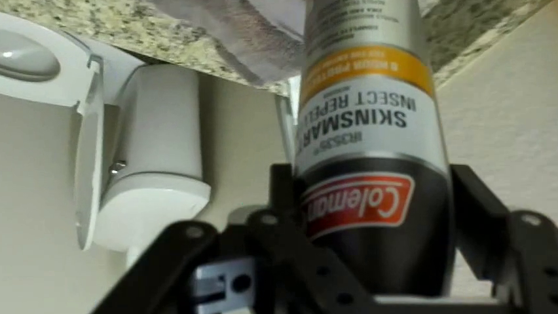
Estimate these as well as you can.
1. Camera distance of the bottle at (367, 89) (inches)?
6.1 inches
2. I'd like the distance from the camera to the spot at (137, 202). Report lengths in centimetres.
105.8 centimetres
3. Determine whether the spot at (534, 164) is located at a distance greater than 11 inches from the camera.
yes
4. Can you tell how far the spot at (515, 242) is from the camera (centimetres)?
11.2 centimetres
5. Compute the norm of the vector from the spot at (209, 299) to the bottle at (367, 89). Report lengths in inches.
3.2 inches
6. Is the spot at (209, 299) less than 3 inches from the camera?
no
